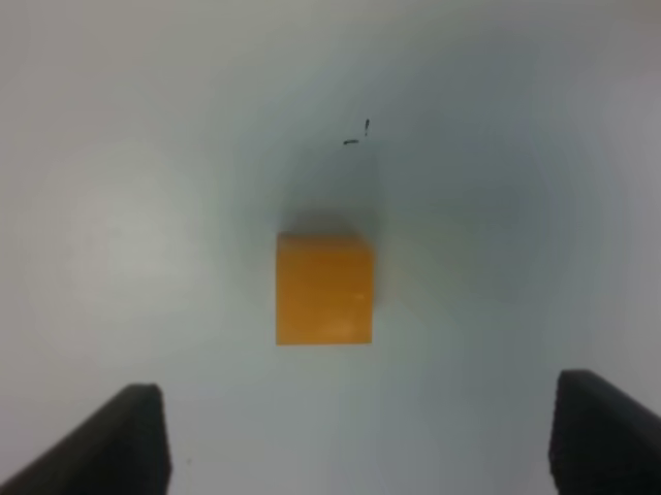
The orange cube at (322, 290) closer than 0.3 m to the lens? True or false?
True

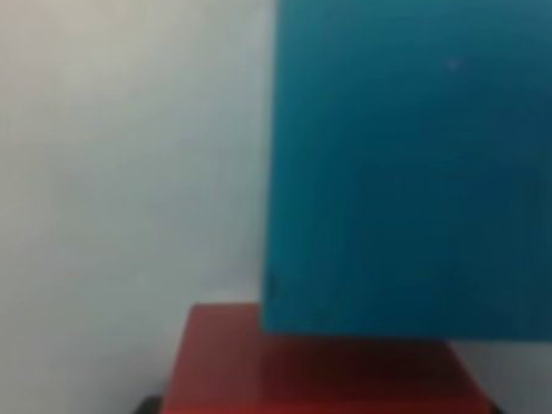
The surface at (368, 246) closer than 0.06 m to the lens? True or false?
False

